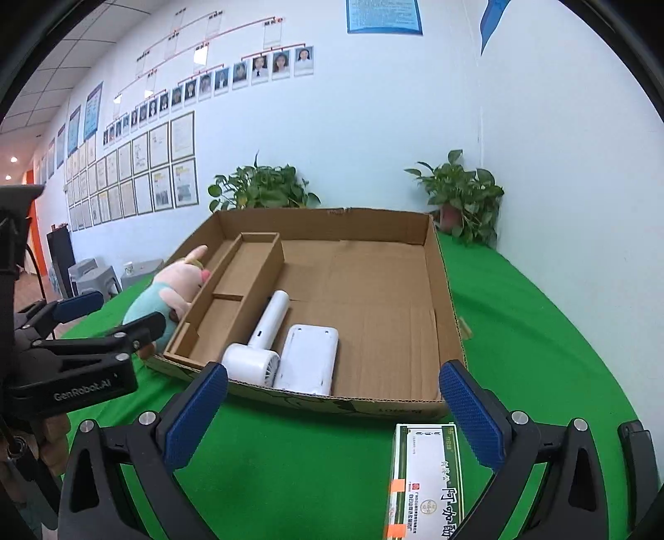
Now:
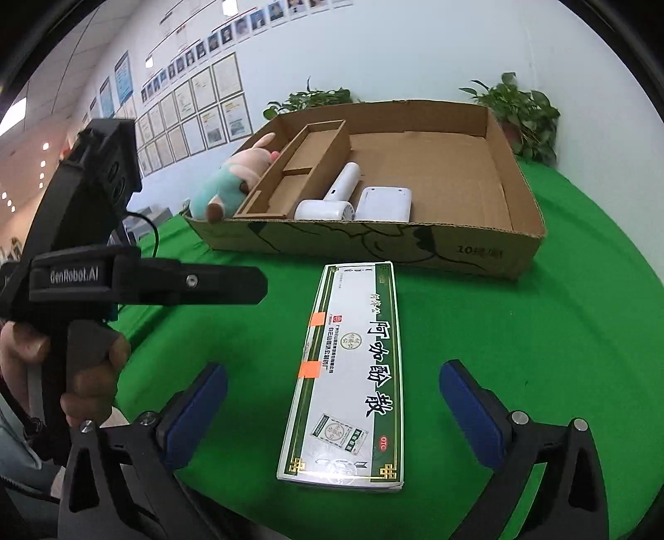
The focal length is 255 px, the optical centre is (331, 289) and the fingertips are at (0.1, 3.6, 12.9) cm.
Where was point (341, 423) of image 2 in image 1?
out of view
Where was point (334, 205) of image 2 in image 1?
[259, 355]
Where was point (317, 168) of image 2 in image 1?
[247, 296]
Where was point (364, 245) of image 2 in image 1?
[287, 401]
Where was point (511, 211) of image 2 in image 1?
[441, 349]
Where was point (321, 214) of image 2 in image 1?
[247, 366]
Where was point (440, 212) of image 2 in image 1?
[366, 353]
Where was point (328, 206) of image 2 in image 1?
[254, 355]
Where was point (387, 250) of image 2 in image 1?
[309, 406]
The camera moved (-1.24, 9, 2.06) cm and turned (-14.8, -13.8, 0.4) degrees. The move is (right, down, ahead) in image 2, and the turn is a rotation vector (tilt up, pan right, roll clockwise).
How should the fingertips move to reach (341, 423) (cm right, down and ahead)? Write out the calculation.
Match in image 1: out of view, so can't triangulate
Estimated depth: about 12.2 cm
Right of the camera: about 0.5 cm
Down from the camera: about 7.1 cm
From the fingertips = (right, down, depth) - fingertips = (0.5, 7.1, 12.2) - (0.1, 3.6, 12.9) = (0.4, 3.5, -0.7) cm
Is that point where the fingertips would close? no
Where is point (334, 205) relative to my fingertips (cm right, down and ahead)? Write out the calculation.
Match in image 1: (259, 355)
Lens distortion: too large to triangulate
Estimated depth: about 25.4 cm
Right of the camera: about 0.3 cm
Down from the camera: about -8.8 cm
From the fingertips = (right, down, depth) - fingertips = (0.3, -8.8, 25.4) - (0.1, 3.6, 12.9) = (0.2, -12.4, 12.5) cm
Is that point where the fingertips would close? no
